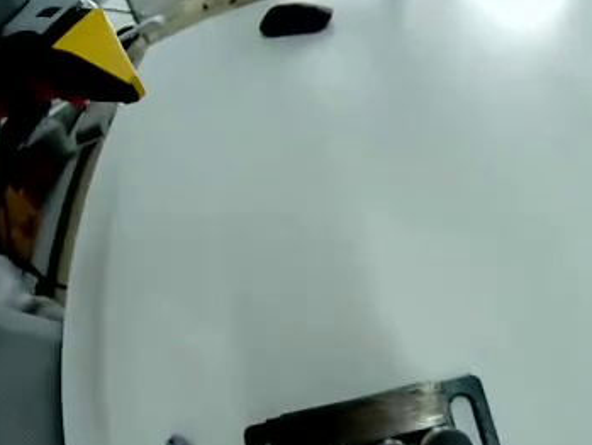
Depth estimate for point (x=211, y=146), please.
32.9 cm
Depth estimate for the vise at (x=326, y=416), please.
13.8 cm
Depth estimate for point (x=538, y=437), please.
13.4 cm
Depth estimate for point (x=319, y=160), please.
28.2 cm
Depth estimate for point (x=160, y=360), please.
22.2 cm
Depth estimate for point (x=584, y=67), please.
29.9 cm
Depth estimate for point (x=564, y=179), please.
22.0 cm
